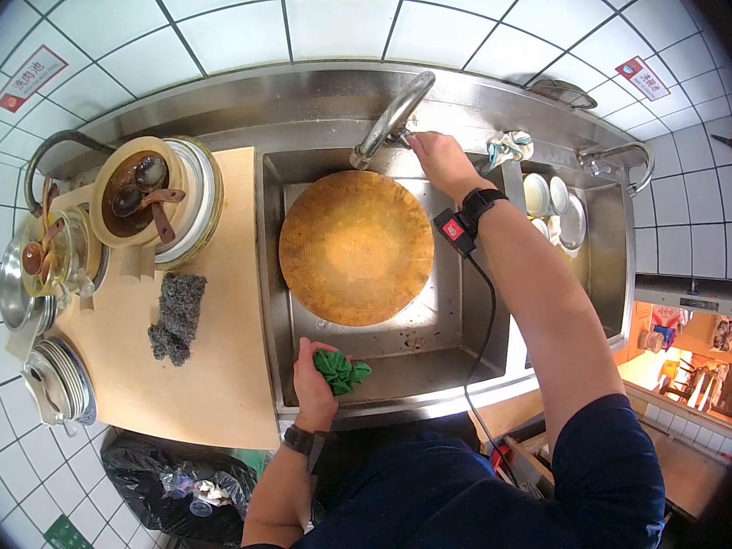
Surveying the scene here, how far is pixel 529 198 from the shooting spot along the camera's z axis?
63.3 cm

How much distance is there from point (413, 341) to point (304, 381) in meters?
0.442

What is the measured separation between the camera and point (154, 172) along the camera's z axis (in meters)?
0.328

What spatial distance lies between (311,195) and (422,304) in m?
0.424

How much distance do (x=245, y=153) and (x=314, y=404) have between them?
17.18 inches

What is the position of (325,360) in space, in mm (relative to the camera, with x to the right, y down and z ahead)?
(-60, 129, 406)

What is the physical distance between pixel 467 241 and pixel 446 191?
0.083m

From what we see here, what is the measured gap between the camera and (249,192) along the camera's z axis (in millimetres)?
444

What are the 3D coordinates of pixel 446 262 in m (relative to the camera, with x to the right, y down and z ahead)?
(0.234, -0.033, 0.790)

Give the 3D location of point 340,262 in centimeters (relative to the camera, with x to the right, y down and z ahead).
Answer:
(-5.7, -2.6, 63.8)

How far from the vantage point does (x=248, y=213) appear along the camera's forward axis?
17.49 inches

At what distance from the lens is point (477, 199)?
34.5 centimetres

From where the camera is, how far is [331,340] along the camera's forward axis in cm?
74.9

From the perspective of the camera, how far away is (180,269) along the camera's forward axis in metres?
0.419

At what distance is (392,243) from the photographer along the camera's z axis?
655mm

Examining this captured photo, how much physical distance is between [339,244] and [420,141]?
0.311 m

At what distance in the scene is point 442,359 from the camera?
77.2 centimetres

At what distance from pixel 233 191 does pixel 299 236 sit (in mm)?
212
